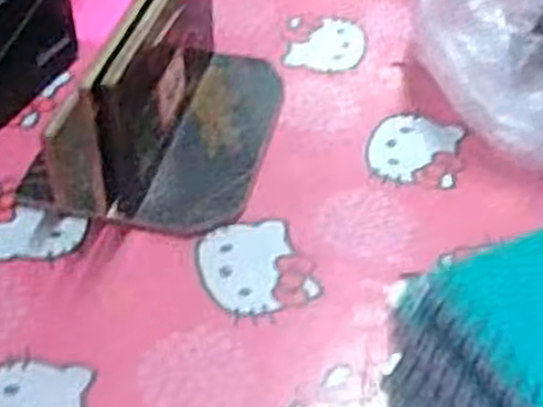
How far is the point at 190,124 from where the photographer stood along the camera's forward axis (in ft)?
2.230

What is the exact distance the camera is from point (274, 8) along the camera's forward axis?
32.09 inches

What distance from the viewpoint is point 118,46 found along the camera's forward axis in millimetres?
567

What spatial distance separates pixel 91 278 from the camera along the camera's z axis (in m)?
0.585

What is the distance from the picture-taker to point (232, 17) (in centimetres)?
79.5

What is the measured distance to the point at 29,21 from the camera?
686 mm

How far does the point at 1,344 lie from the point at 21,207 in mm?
118

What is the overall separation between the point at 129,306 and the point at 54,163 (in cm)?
11.3

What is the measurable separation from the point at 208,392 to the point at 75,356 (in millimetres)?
85

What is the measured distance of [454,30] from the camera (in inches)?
25.75

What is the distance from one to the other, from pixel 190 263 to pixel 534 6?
0.369m

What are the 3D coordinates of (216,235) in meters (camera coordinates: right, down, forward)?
(-0.037, 0.022, 0.610)

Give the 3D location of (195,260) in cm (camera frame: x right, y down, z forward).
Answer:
(-5.0, 3.8, 59.3)

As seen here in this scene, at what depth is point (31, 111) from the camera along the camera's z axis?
2.294 feet

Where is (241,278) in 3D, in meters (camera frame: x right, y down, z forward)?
(-0.020, 0.049, 0.584)

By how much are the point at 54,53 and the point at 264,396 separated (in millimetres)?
344

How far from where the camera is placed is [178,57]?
25.48 inches
